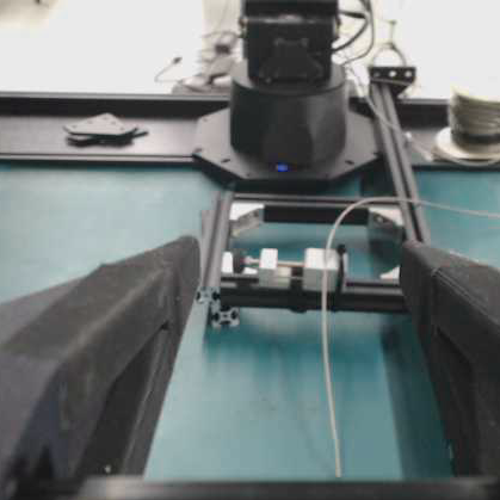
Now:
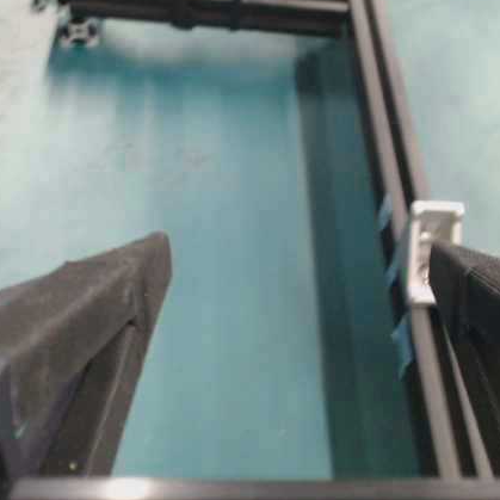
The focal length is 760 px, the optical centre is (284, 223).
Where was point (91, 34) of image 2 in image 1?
[233, 317]
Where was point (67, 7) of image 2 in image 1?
[218, 300]
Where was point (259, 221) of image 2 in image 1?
[360, 454]
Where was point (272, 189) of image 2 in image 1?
[369, 429]
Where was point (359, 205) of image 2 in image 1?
[434, 441]
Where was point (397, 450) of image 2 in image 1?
out of view
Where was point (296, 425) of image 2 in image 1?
out of view
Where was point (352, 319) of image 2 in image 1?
out of view
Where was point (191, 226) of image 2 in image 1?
[311, 458]
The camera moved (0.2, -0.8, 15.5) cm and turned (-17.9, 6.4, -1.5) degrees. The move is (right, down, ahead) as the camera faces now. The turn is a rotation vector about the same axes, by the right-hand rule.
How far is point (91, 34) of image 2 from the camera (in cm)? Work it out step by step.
Match in image 1: (233, 317)
Lens distortion: small
Corrected for the turn = (233, 317) rotated by (17.9, -6.4, 1.5) degrees = (146, 74)
Parallax in x = 146 - 91 = 55 px
Pixels from centre = 146 - 284 = -138 px
Depth = (focal length × move right - pixels from centre × move ahead) / parallax = (760 × 0.2 - (-138) × 15.5) / 55 = (152 - (-2139)) / 55 = 2291 / 55 = 41.7 cm
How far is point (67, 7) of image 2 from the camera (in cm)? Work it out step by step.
Match in image 1: (218, 300)
Lens distortion: small
Corrected for the turn = (218, 300) rotated by (17.9, -6.4, 1.5) degrees = (130, 56)
Parallax in x = 130 - 67 = 63 px
Pixels from centre = 130 - 284 = -154 px
Depth = (focal length × move right - pixels from centre × move ahead) / parallax = (760 × 0.2 - (-154) × 15.5) / 63 = (152 - (-2387)) / 63 = 2539 / 63 = 40.3 cm
